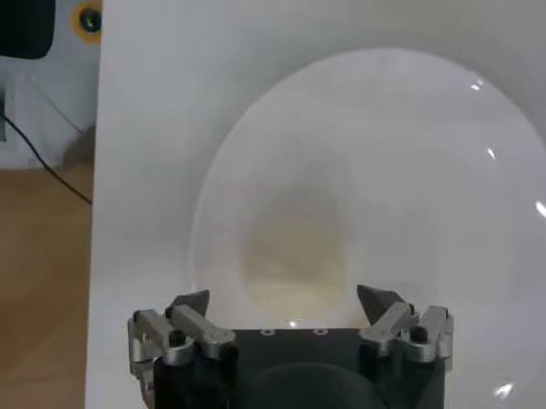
<question>Tell me the distance from the camera to pixel column 502, row 261. Use a full sentence.</question>
<answer>In camera coordinates, pixel column 502, row 261 has a depth of 31.8 cm.</answer>
<question>How far is pixel column 151, row 218 from me, looking through this camera? Use a full sentence.</question>
<answer>The camera depth at pixel column 151, row 218 is 27.9 cm.</answer>
<question>Pixel column 346, row 249 — depth? Use a full sentence.</question>
<answer>The camera depth at pixel column 346, row 249 is 29.9 cm.</answer>
